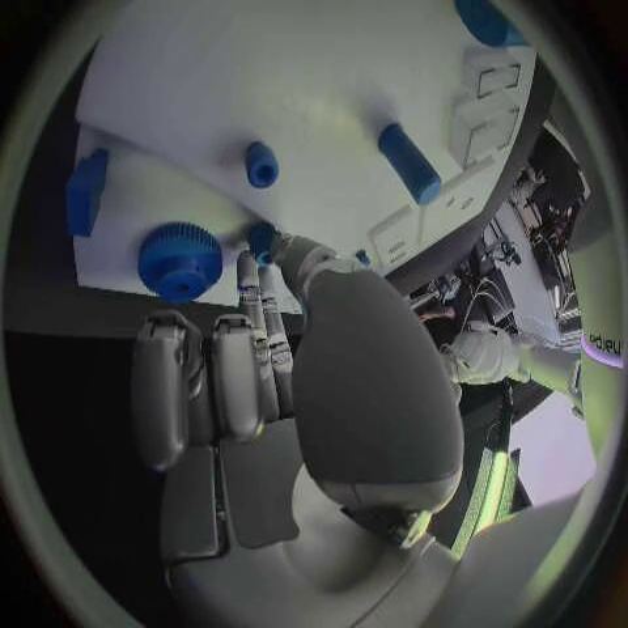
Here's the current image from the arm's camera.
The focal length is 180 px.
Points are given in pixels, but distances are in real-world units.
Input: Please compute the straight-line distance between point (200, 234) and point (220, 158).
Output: 4.9 cm.
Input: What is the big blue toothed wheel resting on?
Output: The big blue toothed wheel is on the white surface.
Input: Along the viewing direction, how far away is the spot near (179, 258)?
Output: 9.3 cm.
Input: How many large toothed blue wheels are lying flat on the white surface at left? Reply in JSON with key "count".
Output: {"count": 1}
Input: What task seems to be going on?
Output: A robot hand picking up a small blue part
